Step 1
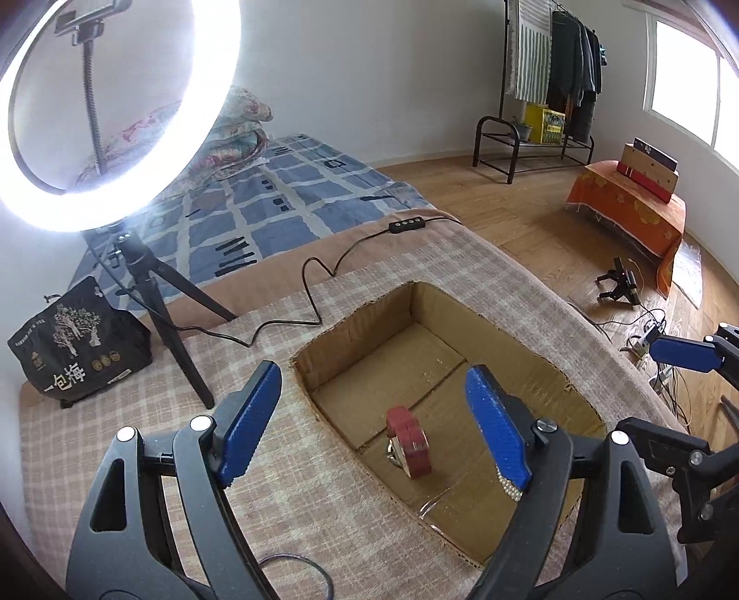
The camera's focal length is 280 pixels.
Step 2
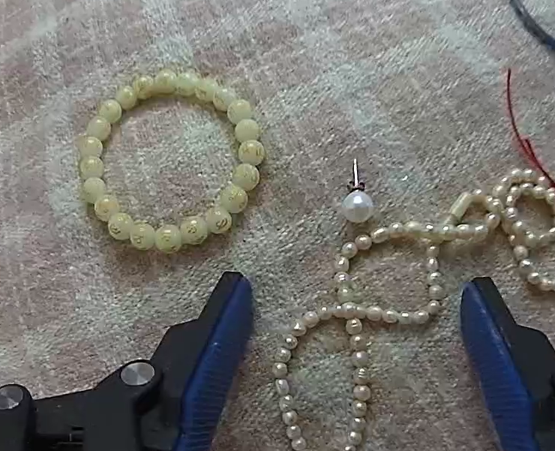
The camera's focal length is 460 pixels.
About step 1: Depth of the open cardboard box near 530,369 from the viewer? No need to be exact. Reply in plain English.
The open cardboard box near 530,369 lies at roughly 23cm from the camera.
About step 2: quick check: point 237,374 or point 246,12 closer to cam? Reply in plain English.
Between point 237,374 and point 246,12, the lens is nearest to point 237,374.
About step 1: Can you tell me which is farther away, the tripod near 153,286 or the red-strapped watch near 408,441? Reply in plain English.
Of the tripod near 153,286 and the red-strapped watch near 408,441, the camera is farther from the tripod.
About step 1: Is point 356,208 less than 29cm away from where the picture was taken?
no
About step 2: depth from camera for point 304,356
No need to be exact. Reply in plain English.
Measured from the camera, point 304,356 is 12cm away.
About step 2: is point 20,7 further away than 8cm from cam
yes
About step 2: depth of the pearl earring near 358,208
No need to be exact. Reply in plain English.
The camera sees the pearl earring near 358,208 at a depth of 12cm.
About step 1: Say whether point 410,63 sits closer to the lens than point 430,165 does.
yes
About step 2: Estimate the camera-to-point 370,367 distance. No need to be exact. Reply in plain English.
Relative to the camera, point 370,367 sits at a depth of 12cm.
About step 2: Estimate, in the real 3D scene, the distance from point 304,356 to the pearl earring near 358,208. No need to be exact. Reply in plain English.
The distance of point 304,356 from the pearl earring near 358,208 is about 4cm.
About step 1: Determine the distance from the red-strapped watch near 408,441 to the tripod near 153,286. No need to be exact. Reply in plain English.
The vector from the red-strapped watch near 408,441 to the tripod near 153,286 has a length of 27cm.
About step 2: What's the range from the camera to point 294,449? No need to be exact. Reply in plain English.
Point 294,449 has a depth from the camera of 11cm.
